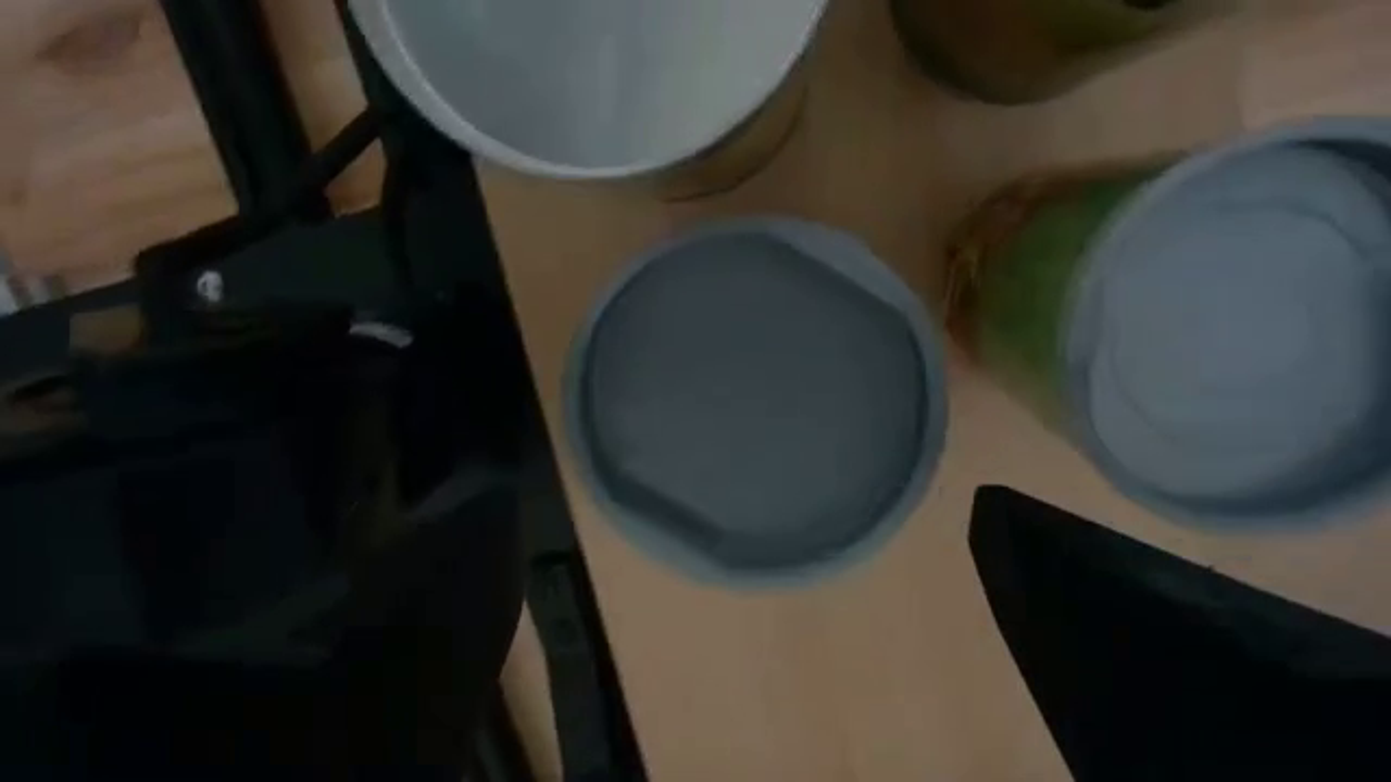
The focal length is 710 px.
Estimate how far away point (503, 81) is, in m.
0.10
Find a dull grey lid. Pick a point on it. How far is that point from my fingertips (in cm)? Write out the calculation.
Where the fingertips would meet: at (765, 521), depth ≈ 11.0 cm
Dull grey lid: at (755, 389), depth ≈ 12.7 cm
Forward = object depth - fingertip depth = 12.7 - 11.0 = 1.7 cm
Right of the fingertips ≈ 0.0 cm
Down from the fingertips ≈ -2.1 cm
Total distance = sqrt(forward^2 + right^2 + down^2) = sqrt(1.7^2 + 0.0^2 + (-2.1)^2) = 2.7 cm
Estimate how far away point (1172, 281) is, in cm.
11.0
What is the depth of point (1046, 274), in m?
0.12
